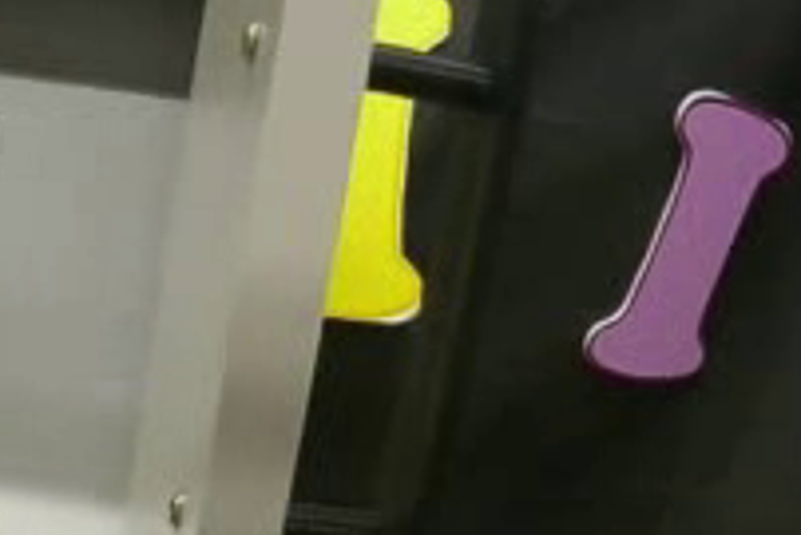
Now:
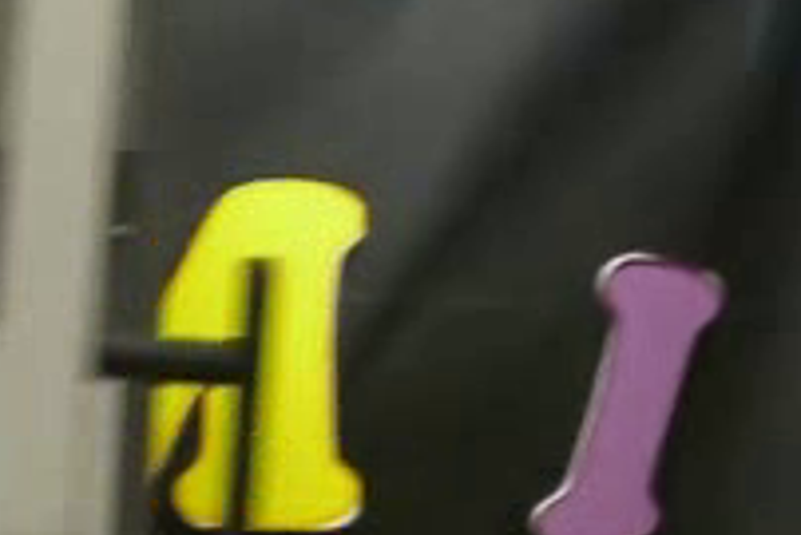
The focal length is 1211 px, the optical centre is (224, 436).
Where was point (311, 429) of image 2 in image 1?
[381, 221]
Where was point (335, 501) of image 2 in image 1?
[398, 295]
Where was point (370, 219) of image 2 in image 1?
[456, 22]
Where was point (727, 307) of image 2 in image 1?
[793, 159]
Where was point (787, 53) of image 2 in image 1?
out of view
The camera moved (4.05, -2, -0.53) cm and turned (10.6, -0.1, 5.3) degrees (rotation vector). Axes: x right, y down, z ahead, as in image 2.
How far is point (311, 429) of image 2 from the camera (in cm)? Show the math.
In image 1: (381, 221)
Lens distortion: too large to triangulate
Depth ≈ 102.0 cm
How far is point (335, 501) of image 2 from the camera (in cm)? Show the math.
In image 1: (398, 295)
Lens distortion: too large to triangulate
Depth ≈ 103.2 cm
